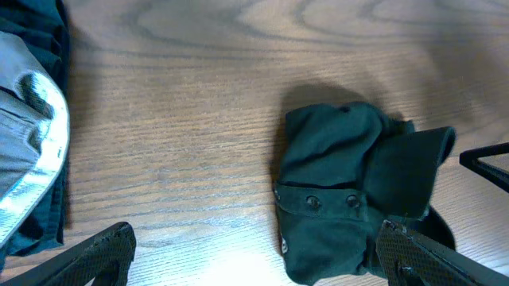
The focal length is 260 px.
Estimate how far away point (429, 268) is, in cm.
6.9
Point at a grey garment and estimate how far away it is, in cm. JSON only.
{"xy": [34, 112], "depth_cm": 18.4}
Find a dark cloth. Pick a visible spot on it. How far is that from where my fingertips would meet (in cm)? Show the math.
Where the fingertips would meet: pixel (254, 234), depth ≈ 9.5 cm
Dark cloth: pixel (361, 163), depth ≈ 26.7 cm
Forward = object depth − fingertip depth = 26.7 − 9.5 = 17.2 cm
Right of the fingertips ≈ 10.9 cm
Down from the fingertips ≈ -1.3 cm
Distance = √(forward² + right² + down²) = √(17.2² + 10.9² + (-1.3)²) = 20.4 cm
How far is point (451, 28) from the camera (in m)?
0.401
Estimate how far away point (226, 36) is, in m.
0.313
